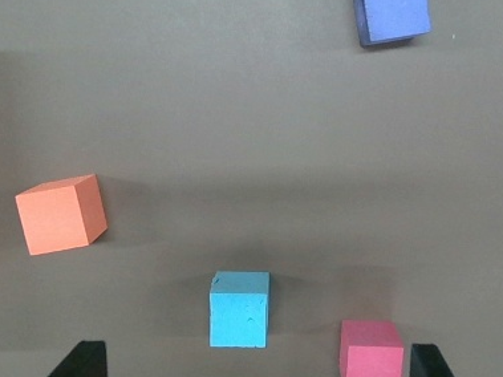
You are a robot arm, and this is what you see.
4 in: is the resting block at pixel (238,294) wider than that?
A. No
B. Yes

A

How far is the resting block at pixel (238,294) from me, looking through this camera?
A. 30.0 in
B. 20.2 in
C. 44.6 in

B

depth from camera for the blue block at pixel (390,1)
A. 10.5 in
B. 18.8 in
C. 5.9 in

B

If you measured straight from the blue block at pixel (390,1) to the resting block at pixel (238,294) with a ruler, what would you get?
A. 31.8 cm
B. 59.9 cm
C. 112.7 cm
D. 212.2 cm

A

